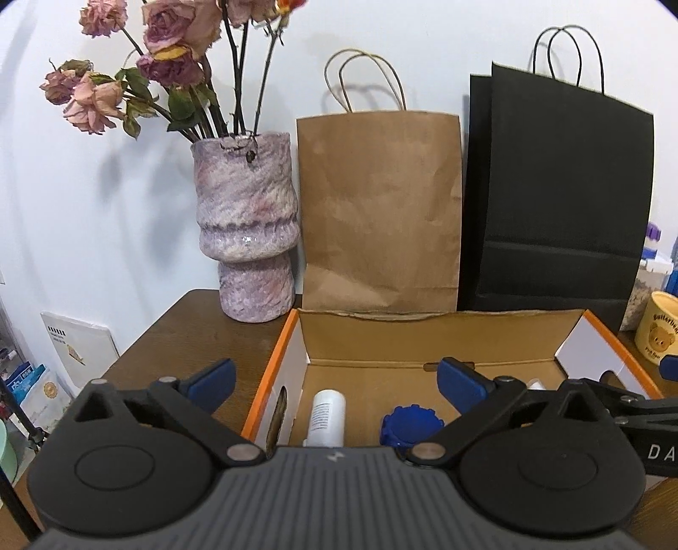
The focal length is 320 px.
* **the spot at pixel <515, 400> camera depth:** 7.7 cm.
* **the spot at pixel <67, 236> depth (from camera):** 55.8 cm.
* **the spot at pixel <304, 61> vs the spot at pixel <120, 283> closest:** The spot at pixel <304, 61>.
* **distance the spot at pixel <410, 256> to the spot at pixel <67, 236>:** 77.6 cm.
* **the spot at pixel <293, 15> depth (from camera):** 32.5 cm.
